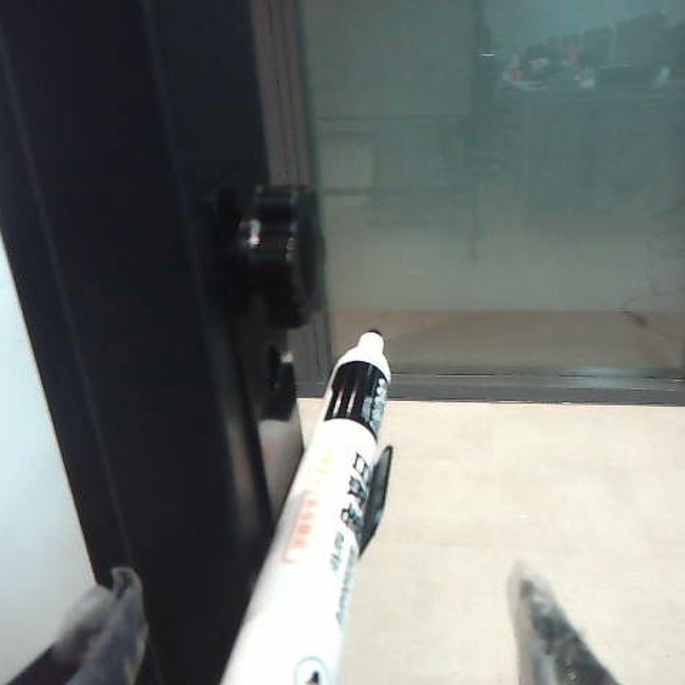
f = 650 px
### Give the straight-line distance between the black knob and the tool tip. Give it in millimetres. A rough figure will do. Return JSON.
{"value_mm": 52}

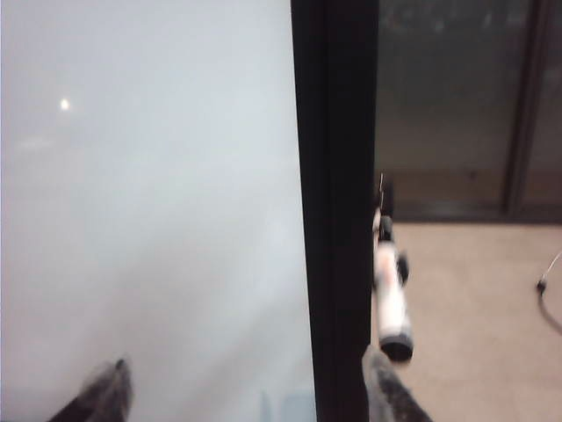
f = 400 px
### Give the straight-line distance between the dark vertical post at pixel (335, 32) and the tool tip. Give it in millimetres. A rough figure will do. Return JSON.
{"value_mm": 125}

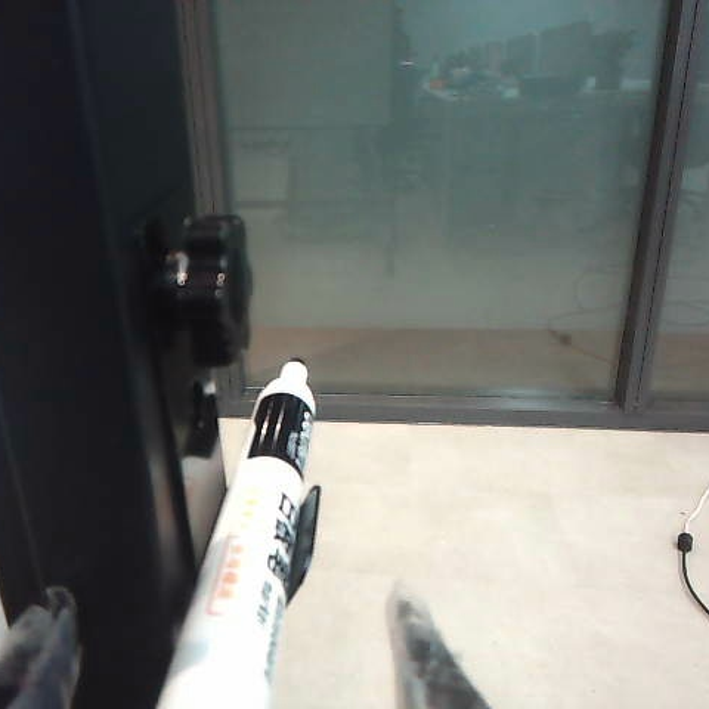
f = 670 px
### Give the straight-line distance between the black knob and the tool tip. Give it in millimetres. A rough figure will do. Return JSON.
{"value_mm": 48}

